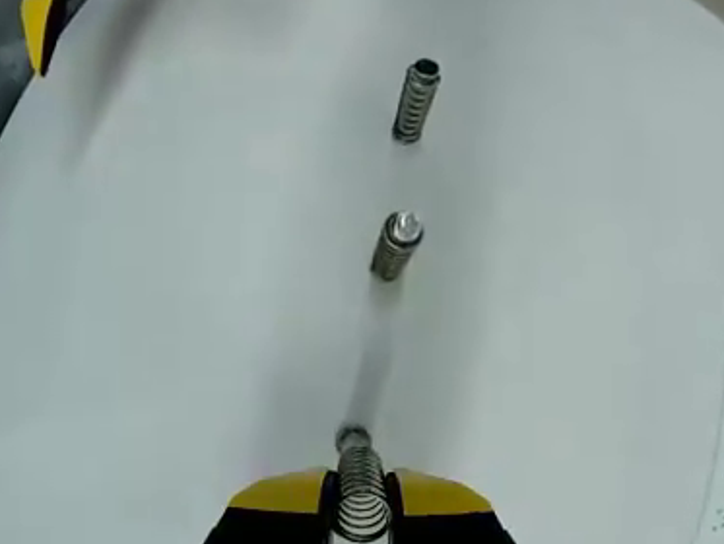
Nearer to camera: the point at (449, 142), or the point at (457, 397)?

Between the point at (457, 397) and the point at (449, 142), the nearer to the camera turns out to be the point at (457, 397).

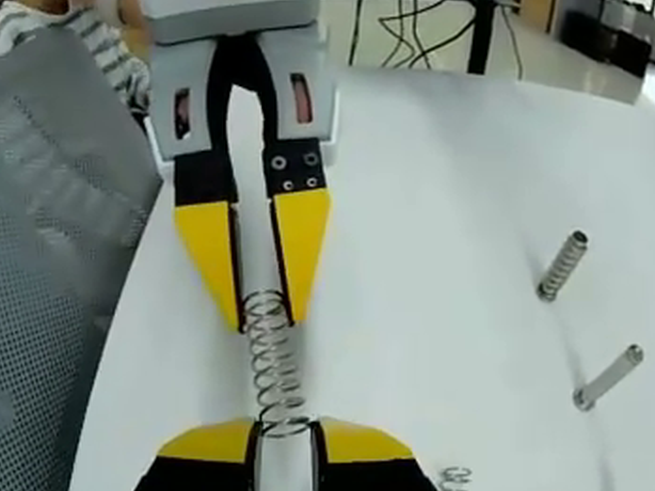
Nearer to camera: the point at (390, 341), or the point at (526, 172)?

Between the point at (526, 172) and the point at (390, 341), the nearer to the camera turns out to be the point at (390, 341).

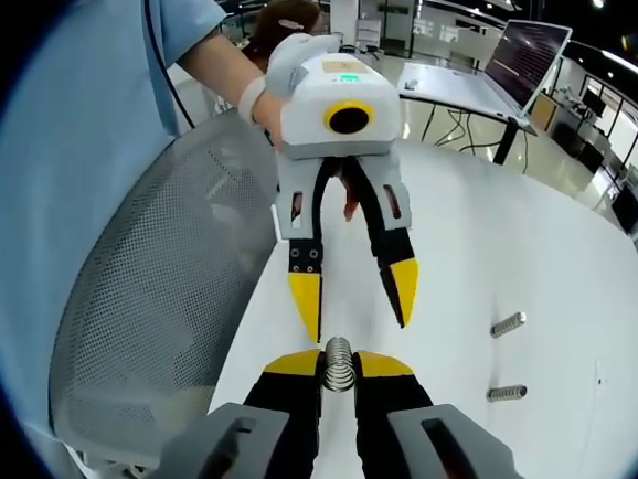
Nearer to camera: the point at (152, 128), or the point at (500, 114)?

Between the point at (500, 114) and the point at (152, 128), the nearer to the camera turns out to be the point at (152, 128).

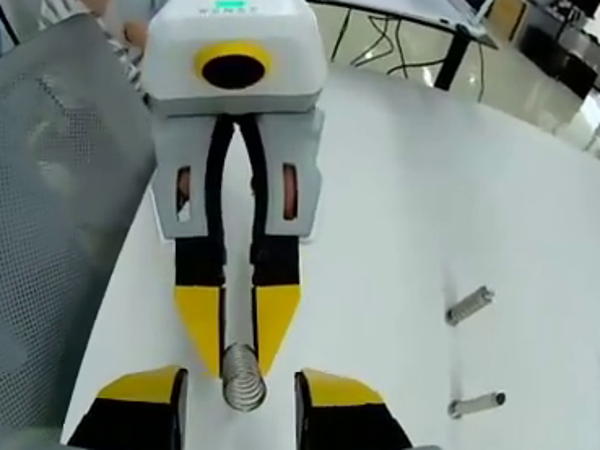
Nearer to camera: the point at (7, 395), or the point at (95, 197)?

Between the point at (95, 197) and the point at (7, 395), the nearer to the camera turns out to be the point at (7, 395).

